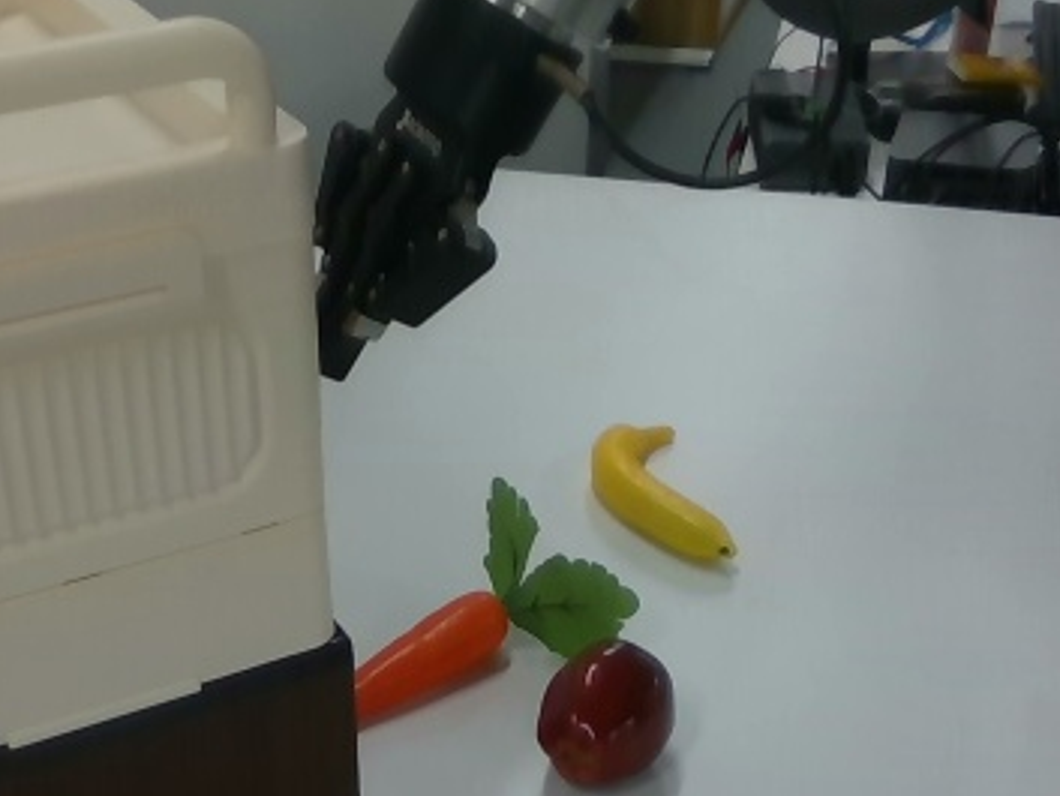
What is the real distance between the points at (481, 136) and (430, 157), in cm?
2.9
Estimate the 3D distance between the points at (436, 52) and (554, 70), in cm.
5.0
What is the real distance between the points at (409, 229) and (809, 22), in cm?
19.4
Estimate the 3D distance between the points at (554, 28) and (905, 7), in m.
0.152
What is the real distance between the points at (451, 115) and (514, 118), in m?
0.027
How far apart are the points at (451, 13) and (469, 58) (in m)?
0.020
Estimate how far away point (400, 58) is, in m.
0.778
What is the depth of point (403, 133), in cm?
81.2
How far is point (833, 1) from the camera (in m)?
0.670
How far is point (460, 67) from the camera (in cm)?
76.1
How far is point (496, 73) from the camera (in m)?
0.761
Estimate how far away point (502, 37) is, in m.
0.754
